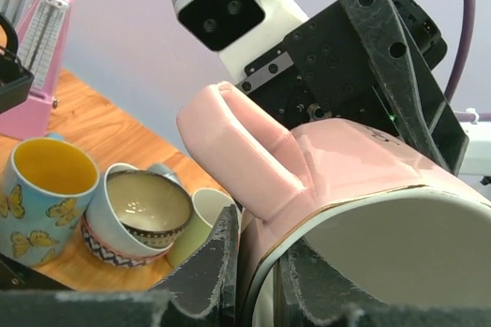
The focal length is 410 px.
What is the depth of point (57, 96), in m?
0.687
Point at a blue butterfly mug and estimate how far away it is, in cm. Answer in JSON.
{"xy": [51, 175], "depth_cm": 43.8}
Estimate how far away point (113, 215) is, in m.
0.422
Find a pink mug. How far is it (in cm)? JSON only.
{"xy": [332, 185], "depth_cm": 10.5}
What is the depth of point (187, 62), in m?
0.780
